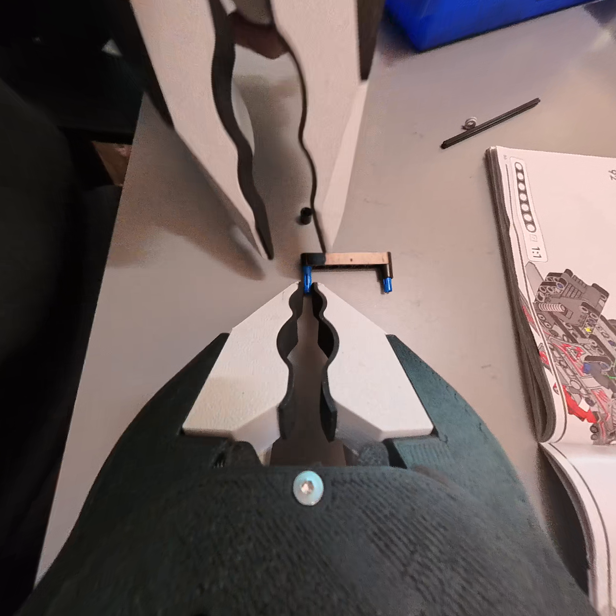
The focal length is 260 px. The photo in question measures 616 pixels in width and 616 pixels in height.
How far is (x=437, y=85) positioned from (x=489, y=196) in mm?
107

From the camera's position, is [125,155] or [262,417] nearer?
[262,417]

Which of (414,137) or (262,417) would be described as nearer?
(262,417)

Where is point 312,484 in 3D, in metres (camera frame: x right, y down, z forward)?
(0.001, 0.036, 0.052)

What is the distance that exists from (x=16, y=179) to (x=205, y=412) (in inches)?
6.97

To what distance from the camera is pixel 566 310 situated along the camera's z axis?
155 millimetres

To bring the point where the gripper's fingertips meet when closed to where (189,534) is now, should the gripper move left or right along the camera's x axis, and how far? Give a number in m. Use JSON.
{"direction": "left", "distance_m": 0.020}

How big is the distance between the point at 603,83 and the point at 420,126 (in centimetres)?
17.3

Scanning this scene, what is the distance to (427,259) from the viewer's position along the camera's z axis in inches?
6.55

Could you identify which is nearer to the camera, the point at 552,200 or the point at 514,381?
the point at 514,381

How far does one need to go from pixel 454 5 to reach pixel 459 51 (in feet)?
0.13

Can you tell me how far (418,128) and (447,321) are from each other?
0.490 feet

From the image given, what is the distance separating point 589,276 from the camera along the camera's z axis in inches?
6.46

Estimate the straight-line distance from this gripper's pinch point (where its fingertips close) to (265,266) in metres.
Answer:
0.03

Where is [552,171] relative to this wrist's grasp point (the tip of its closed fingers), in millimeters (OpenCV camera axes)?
(177, -84, 34)

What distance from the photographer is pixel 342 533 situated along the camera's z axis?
4.4 cm

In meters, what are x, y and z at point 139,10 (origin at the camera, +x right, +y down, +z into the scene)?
(-0.054, -0.095, 0.083)

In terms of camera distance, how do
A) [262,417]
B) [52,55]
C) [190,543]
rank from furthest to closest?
[52,55] > [262,417] > [190,543]

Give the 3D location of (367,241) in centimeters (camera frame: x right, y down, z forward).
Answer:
(3.9, -4.3, 16.8)

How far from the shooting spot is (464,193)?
18.1 centimetres

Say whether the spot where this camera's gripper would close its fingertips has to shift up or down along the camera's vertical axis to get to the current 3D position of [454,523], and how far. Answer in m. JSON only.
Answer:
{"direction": "down", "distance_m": 0.052}

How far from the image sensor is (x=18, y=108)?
15.6 centimetres

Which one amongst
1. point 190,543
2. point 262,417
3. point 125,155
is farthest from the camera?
point 125,155

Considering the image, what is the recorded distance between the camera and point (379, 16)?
0.08 metres

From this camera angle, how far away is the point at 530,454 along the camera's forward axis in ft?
0.45

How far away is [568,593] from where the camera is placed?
0.04 meters

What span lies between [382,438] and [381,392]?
0.01 metres
